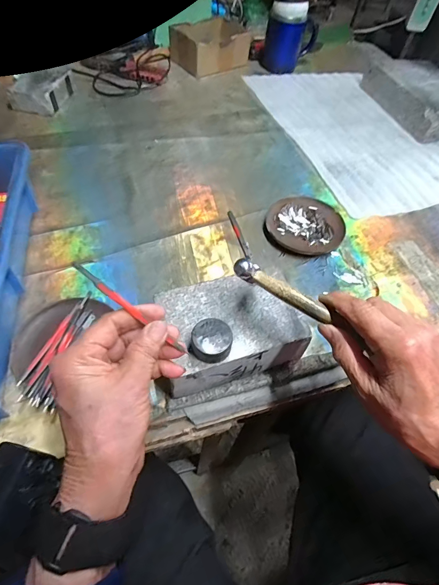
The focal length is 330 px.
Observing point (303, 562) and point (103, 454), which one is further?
point (303, 562)

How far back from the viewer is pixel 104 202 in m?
0.510

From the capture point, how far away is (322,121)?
27.00 inches

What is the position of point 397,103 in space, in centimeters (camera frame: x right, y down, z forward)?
(37.2, -39.4, 69.4)

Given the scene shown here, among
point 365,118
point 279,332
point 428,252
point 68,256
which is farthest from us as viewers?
point 365,118

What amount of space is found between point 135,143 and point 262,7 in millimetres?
807

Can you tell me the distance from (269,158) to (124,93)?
35.7 cm

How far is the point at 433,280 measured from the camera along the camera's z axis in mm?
467

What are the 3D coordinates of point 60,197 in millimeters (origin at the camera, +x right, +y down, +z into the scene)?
(-245, -146, 512)

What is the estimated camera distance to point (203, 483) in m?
0.754

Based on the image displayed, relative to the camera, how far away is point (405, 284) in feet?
1.501

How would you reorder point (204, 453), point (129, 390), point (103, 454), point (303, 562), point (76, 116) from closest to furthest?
point (103, 454), point (129, 390), point (303, 562), point (76, 116), point (204, 453)

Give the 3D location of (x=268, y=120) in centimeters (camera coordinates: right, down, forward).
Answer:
(10.0, -34.9, 67.5)

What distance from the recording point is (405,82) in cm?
69.0

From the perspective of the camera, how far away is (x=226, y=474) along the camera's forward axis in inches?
30.73

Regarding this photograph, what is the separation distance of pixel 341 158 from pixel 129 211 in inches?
15.75

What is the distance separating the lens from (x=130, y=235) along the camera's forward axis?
18.73 inches

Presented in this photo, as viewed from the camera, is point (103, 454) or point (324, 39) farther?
point (324, 39)

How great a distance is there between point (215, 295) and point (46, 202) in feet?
1.080

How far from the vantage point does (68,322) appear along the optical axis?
0.370 meters

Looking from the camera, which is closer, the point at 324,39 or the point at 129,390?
the point at 129,390

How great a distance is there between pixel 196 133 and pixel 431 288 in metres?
0.487

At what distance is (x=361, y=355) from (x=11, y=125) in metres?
0.705
